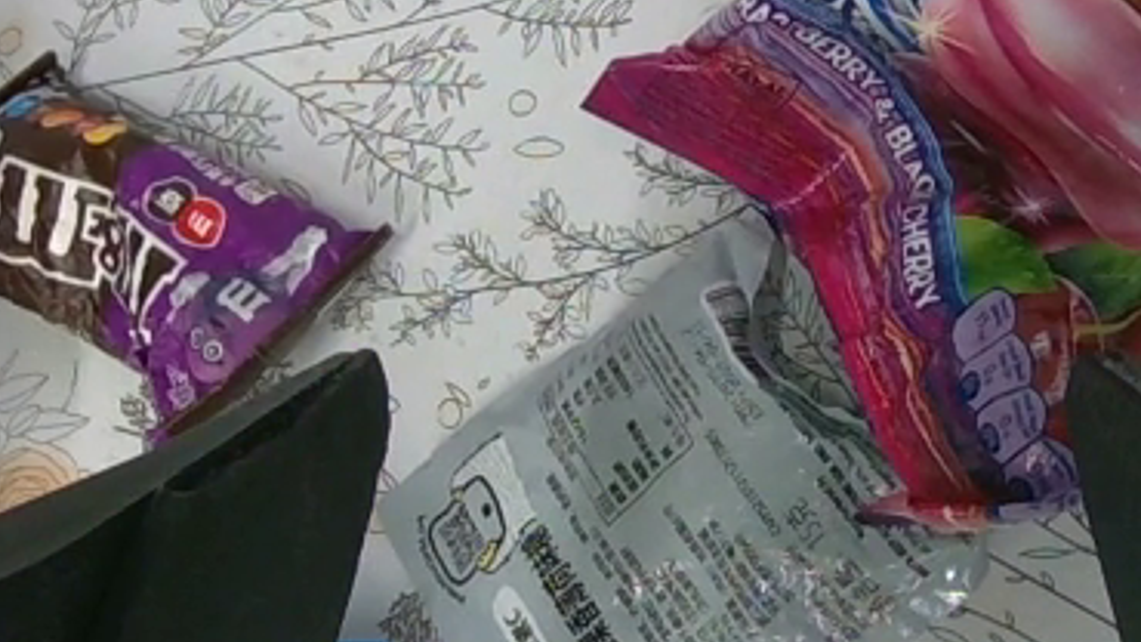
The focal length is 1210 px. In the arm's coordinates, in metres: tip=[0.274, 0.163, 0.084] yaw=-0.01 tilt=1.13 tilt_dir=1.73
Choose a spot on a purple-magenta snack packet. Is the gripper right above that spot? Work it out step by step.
Purple-magenta snack packet: pixel (171, 257)
Going straight down, the gripper lands at: (849, 418)
Offset right in the picture ≈ -0.141 m
Offset up in the picture ≈ 0.036 m
Picture right, in the arm's axes = (cos(yaw), sin(yaw)) = (cos(-0.01), sin(-0.01)) = (1.000, -0.010)
Picture up, in the arm's axes = (-sin(yaw), cos(yaw)) = (0.010, 1.000)
Move = offset right · picture right + offset up · picture up = -0.141 · (1.000, -0.010) + 0.036 · (0.010, 1.000) = (-0.141, 0.037) m
Target = tip + move = (0.274, 0.163) + (-0.141, 0.037) = (0.133, 0.200) m
Length of the move = √((-0.141)² + 0.037²) = 0.146 m
Lined up (within 0.02 m)? 0.146 ≥ 0.02, so no
